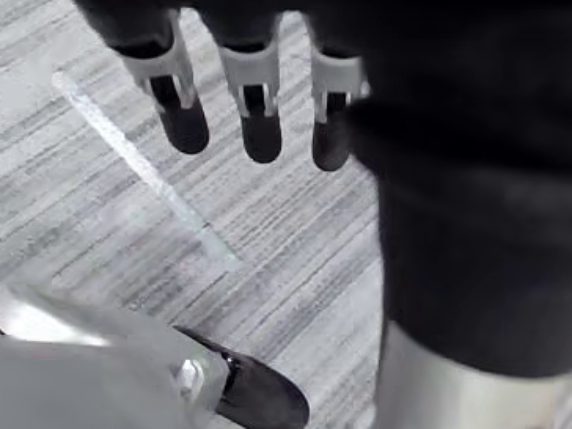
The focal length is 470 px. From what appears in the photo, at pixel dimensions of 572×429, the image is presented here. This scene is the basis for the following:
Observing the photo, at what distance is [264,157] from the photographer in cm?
20.3

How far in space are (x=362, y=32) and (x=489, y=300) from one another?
0.041 m

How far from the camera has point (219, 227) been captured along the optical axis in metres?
0.576

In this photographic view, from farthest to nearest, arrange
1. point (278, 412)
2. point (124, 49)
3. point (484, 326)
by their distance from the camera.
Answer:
point (278, 412)
point (124, 49)
point (484, 326)

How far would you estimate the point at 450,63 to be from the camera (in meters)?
0.057

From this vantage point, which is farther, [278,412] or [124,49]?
[278,412]

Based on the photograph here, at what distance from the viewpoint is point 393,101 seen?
65 millimetres

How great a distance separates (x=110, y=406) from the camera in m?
0.216

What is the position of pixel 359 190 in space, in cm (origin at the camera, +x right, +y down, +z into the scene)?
(9.7, -3.1, 62.4)

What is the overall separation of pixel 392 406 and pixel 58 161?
0.562 m

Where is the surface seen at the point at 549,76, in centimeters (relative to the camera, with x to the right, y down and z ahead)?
(2.9, -1.5, 5.1)

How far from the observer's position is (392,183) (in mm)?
66

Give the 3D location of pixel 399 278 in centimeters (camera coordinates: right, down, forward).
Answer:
(1.8, 1.0, 7.5)

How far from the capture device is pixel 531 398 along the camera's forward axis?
7.6cm

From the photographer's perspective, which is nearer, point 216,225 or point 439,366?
point 439,366

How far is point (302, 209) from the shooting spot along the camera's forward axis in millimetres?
601

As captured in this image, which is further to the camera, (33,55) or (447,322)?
(33,55)

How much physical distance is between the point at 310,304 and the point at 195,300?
135 mm

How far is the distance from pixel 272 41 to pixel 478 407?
0.109 m

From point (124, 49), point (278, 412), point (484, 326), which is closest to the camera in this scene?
point (484, 326)

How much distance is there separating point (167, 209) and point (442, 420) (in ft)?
1.705

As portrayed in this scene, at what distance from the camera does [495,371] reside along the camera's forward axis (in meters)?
0.072

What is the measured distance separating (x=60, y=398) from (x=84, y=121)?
0.451 metres
